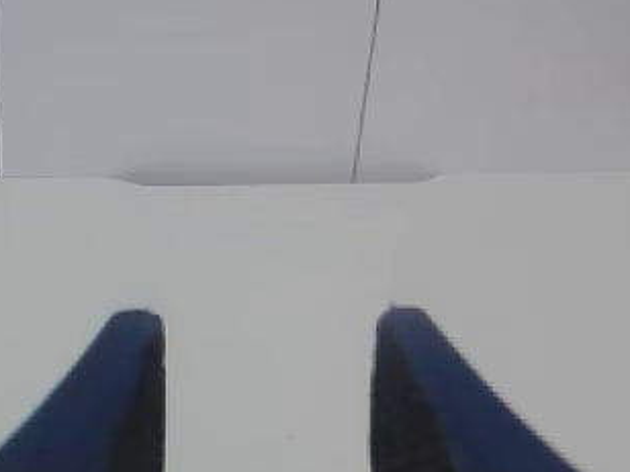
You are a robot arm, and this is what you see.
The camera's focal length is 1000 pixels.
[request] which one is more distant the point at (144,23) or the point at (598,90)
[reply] point at (598,90)
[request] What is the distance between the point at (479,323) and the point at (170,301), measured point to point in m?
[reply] 0.256
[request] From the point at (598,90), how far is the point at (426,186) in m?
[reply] 0.211
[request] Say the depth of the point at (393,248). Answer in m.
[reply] 0.955
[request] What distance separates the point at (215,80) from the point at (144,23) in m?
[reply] 0.094
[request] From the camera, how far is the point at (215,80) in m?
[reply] 0.976
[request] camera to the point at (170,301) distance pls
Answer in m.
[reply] 0.836
